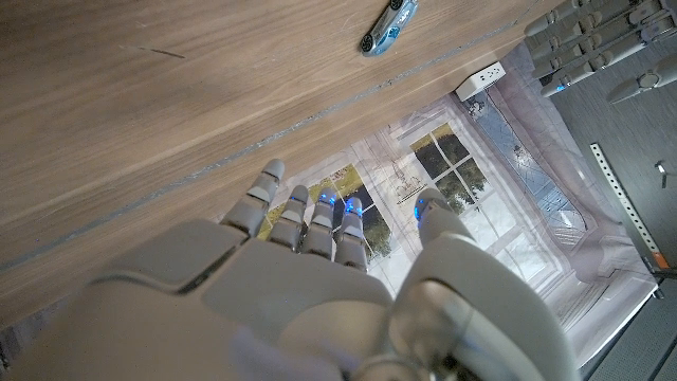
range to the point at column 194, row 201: 0.413 metres.
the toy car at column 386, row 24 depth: 0.249 metres.
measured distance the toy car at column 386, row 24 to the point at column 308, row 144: 0.264 metres.
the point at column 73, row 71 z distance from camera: 0.143 metres.
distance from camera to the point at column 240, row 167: 0.396 metres.
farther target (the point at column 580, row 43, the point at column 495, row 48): The point at column 495, row 48.
